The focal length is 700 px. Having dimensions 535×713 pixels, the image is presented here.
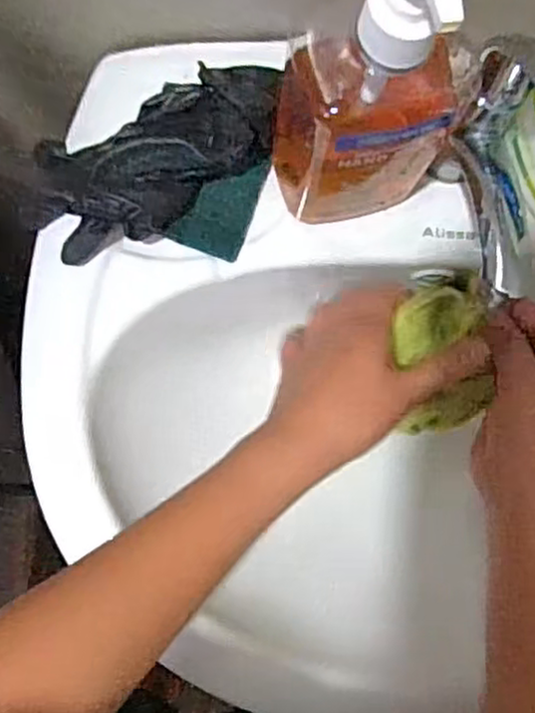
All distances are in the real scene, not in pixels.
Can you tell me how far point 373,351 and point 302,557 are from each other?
15.9 cm

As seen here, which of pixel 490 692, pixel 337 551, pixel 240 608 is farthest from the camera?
pixel 337 551

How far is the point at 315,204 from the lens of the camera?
39.3cm

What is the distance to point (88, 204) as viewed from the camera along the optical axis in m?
0.399

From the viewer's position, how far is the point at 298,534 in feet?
1.500

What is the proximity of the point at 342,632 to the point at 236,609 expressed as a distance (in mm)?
68

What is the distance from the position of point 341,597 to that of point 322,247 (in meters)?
0.221

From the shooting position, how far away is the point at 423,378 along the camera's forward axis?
363 mm

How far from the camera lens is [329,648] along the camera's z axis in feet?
1.327

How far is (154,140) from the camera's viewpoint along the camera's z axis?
0.398 metres

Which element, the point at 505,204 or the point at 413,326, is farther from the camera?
the point at 413,326

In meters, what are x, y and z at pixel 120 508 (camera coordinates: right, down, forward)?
(-0.084, 0.086, 0.397)

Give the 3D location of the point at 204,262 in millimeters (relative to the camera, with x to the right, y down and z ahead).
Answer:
(-36, -54, 416)

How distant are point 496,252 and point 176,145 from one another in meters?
0.182

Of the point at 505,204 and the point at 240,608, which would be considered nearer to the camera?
the point at 505,204

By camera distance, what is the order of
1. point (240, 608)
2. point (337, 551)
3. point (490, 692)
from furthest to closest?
1. point (337, 551)
2. point (240, 608)
3. point (490, 692)

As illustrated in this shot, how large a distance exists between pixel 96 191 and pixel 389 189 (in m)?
0.159

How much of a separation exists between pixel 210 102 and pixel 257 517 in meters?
0.229

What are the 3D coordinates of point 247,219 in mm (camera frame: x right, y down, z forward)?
(-11, -80, 421)

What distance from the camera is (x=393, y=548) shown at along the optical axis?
0.463m

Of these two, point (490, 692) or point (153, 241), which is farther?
point (153, 241)

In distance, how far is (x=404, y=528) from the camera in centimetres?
47.4

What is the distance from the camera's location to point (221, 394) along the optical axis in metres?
0.472
